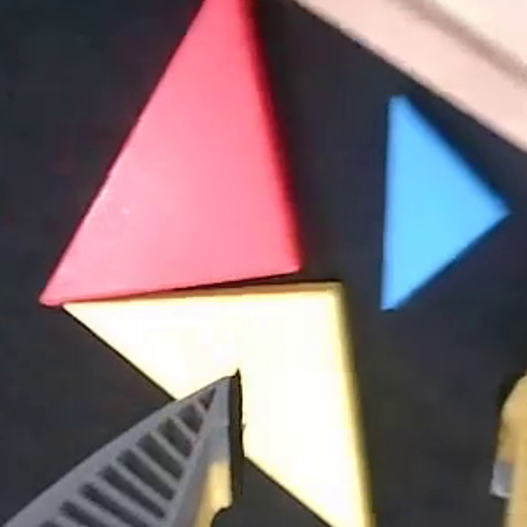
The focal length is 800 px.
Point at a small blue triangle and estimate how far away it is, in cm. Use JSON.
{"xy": [441, 208], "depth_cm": 17.6}
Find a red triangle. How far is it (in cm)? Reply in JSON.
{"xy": [190, 209], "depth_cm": 19.1}
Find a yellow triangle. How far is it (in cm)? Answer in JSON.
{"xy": [276, 332], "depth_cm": 19.4}
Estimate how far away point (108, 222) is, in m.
0.20
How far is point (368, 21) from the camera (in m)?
0.16
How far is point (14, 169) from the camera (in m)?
0.20
